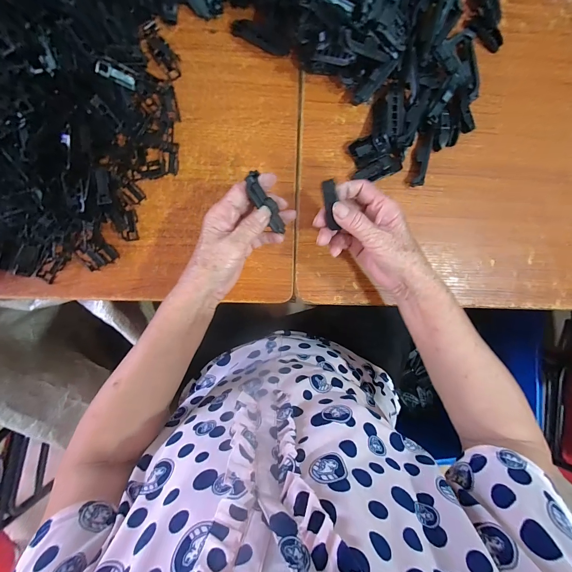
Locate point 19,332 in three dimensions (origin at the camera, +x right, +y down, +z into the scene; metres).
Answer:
(-0.509, 0.089, 0.568)

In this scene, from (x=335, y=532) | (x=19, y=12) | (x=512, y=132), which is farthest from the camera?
(x=512, y=132)

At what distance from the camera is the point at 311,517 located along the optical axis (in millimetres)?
193

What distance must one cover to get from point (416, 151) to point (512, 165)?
0.449 ft

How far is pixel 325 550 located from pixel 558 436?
2.982ft

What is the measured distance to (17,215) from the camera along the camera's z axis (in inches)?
13.26

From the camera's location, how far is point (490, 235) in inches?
16.13

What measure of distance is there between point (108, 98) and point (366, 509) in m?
0.467

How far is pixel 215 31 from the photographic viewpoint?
36.9cm

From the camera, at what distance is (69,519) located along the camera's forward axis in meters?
0.236

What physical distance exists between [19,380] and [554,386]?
1.140 metres

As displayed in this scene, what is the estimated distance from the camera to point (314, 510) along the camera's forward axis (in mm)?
194

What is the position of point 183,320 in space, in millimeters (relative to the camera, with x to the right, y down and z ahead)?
(-106, 36, 308)

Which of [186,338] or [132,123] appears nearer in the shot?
[186,338]

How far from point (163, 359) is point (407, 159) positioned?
38.9 cm

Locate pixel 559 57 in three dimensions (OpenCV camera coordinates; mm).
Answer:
(364, -304, 396)

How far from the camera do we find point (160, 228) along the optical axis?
38.3cm

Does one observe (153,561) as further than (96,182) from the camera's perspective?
No

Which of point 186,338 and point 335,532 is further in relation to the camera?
point 186,338

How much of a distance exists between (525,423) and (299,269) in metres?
0.298

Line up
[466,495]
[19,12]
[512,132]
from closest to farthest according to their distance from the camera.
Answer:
[466,495]
[19,12]
[512,132]

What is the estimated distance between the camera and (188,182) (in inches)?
14.95

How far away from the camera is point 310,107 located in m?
0.382
